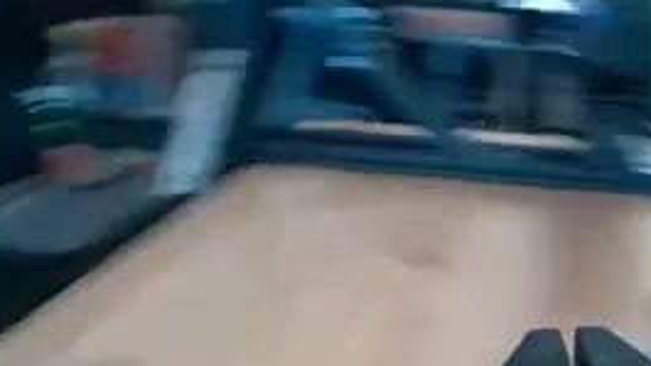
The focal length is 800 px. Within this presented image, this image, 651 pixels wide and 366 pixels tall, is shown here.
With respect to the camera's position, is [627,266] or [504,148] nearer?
[627,266]

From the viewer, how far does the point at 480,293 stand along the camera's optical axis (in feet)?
1.71

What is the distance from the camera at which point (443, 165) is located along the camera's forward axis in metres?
0.77

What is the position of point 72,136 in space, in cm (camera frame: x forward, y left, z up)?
(89.9, 25.7, 4.7)

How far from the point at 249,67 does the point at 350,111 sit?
105mm

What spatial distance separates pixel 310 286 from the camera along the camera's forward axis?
54.2 centimetres

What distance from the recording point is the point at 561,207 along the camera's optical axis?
67.5cm

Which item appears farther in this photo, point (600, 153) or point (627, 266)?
point (600, 153)

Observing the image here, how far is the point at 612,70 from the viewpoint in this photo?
28.16 inches

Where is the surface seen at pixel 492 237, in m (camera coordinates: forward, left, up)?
(0.617, -0.133, -0.043)

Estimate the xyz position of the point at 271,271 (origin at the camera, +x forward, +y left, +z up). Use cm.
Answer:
(56.7, 3.5, -6.2)

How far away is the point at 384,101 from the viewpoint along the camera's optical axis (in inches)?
31.38

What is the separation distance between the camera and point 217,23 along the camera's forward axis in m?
0.79

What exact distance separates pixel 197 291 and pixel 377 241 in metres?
0.14

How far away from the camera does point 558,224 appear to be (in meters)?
0.64

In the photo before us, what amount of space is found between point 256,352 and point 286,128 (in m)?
0.40

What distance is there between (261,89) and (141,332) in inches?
14.77

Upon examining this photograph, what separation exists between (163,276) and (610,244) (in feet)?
1.08

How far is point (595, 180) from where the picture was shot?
28.13 inches

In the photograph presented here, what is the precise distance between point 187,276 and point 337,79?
0.30 m
